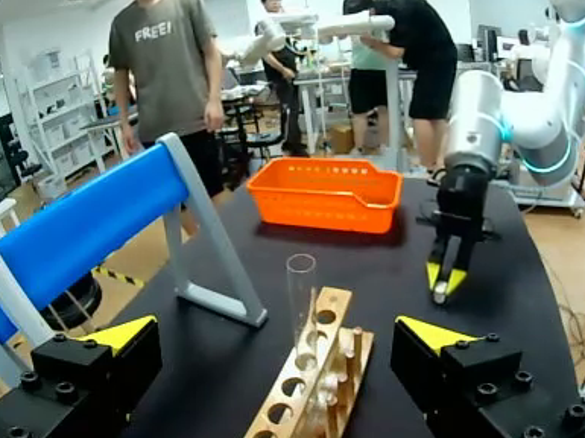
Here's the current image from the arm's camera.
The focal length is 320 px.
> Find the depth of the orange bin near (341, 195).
56.1 cm
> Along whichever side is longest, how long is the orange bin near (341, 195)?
32.4 cm
